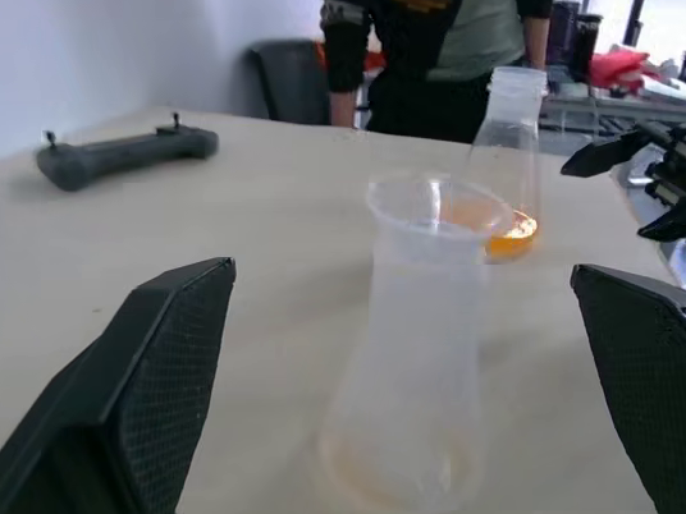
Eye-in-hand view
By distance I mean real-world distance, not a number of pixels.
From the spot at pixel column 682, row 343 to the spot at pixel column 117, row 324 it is 0.08 meters.
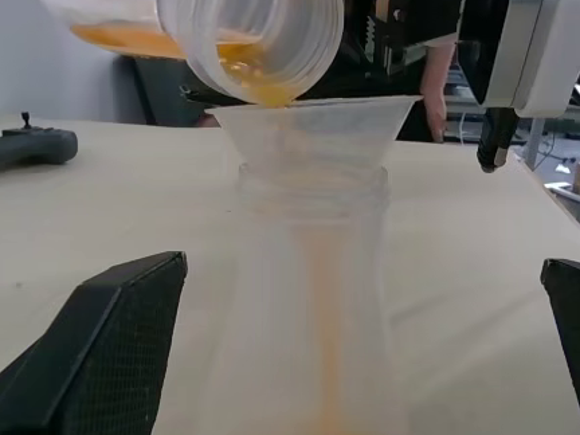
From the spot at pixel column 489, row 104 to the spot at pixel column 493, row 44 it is 0.02 meters.
